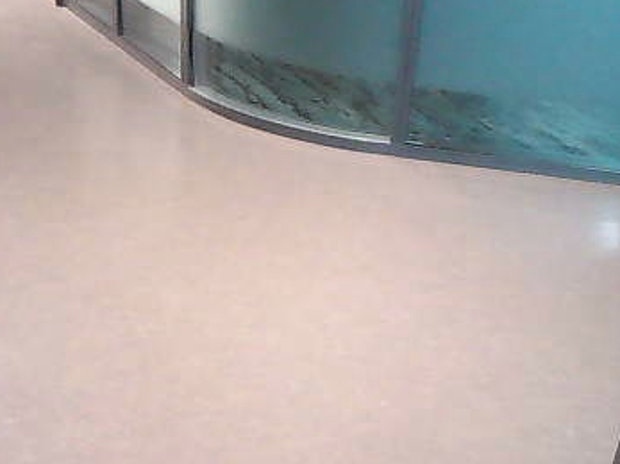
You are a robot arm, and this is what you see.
> Depth-wise, which is further back, point (544, 172) or the pinkish floor seen at (258, 311)?
point (544, 172)
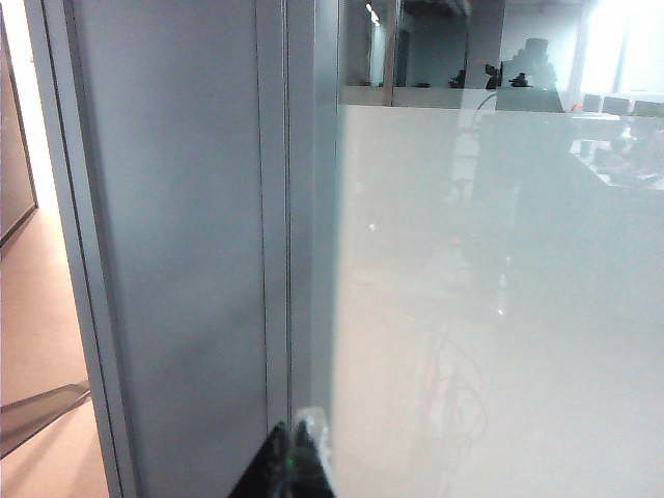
> Depth-wise, which is further back, the grey wall seen at (176, 239) or point (618, 145)?
the grey wall seen at (176, 239)
